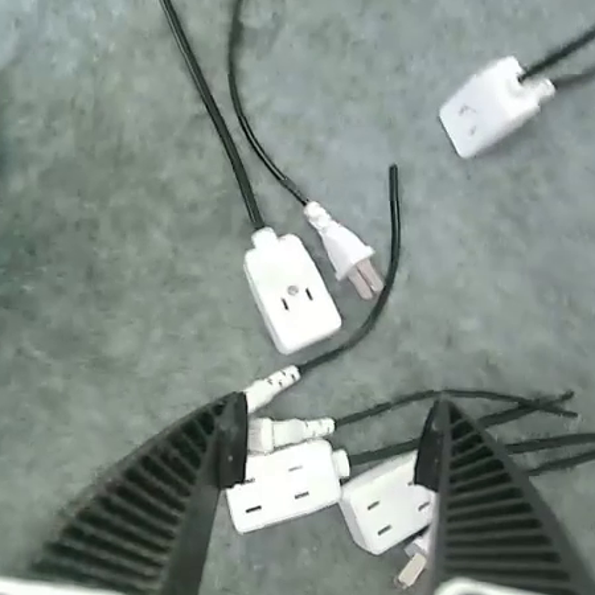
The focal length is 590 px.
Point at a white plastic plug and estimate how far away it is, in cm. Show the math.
Pixel: (495, 102)
Edge pixels: (473, 75), (514, 131)
Size in the image = sqrt((514 - 473)**2 + (131 - 75)**2) = 69 px
Real size ~ 3.2 cm
Distance from the camera = focal length * real size / size in the image = 590 * 3.2 / 69 = 27.4 cm
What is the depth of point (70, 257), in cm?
27.3
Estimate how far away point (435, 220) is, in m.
0.310
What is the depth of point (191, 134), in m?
0.291
